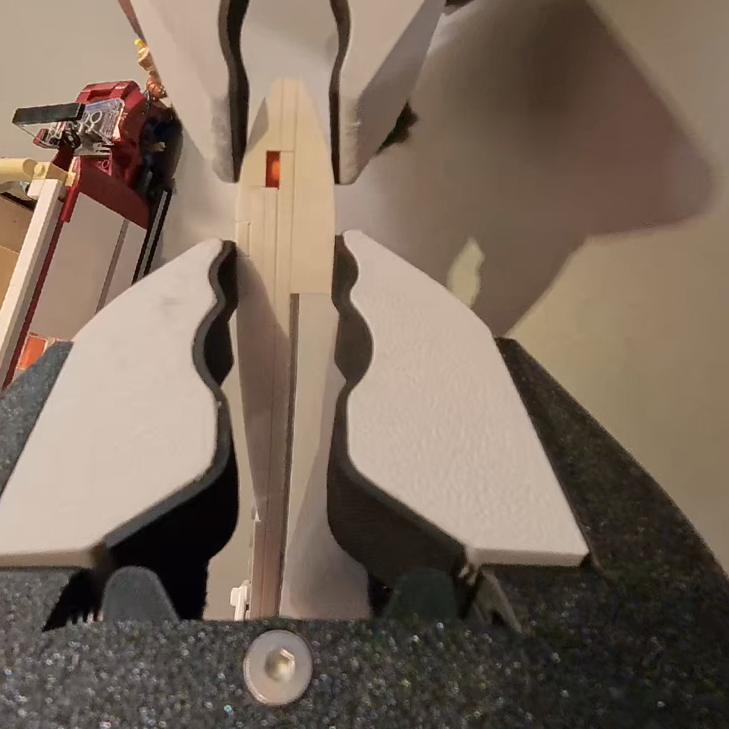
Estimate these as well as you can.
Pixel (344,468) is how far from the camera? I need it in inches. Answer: 3.0 in
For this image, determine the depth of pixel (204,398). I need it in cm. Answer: 8.1 cm
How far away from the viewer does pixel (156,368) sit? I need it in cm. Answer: 8.5 cm
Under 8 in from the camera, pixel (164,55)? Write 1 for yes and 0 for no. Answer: 1
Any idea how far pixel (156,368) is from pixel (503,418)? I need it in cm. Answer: 5.2 cm
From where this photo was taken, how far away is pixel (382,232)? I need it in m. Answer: 0.239 m
